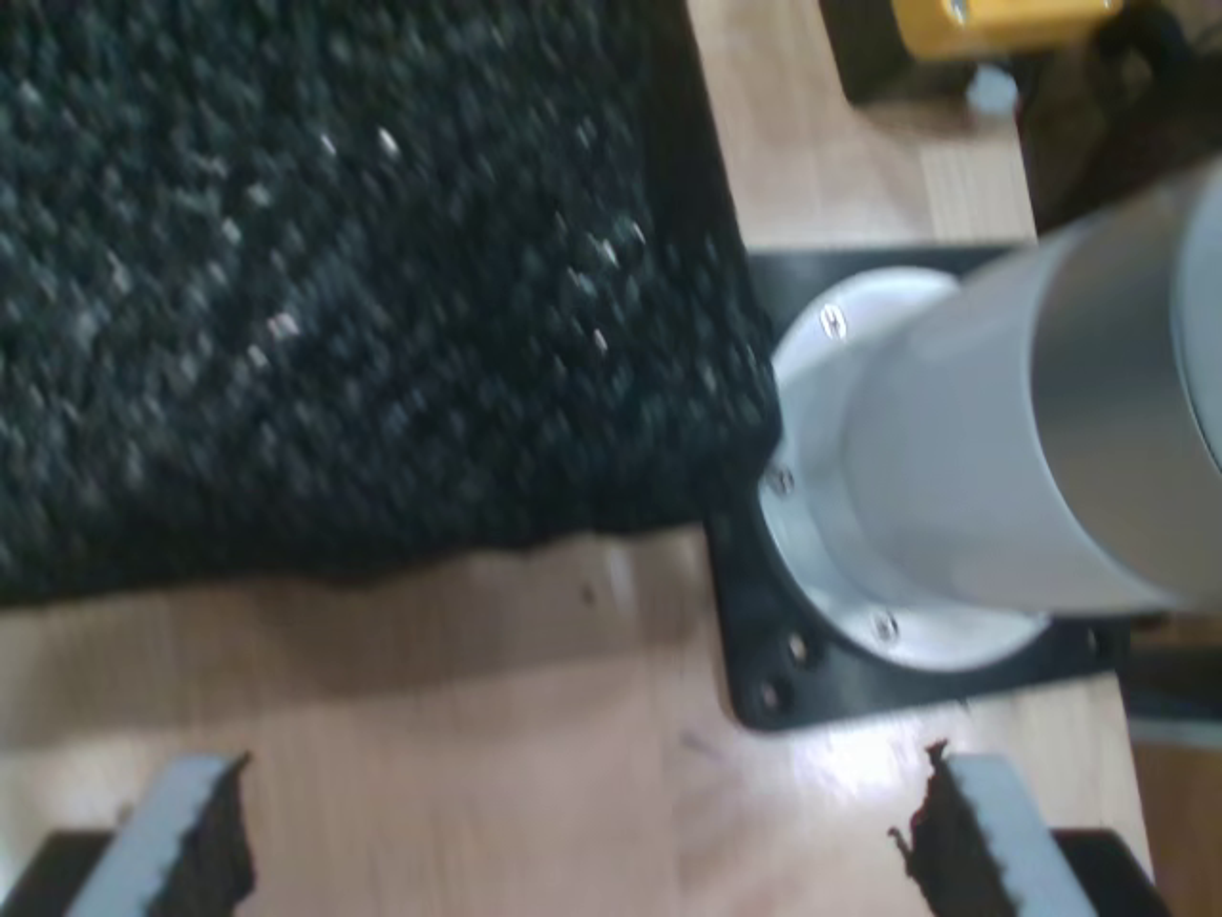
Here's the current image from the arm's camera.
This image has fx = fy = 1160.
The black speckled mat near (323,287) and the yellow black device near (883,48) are 22.6 cm apart.
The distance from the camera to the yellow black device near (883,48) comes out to 37.2 cm.
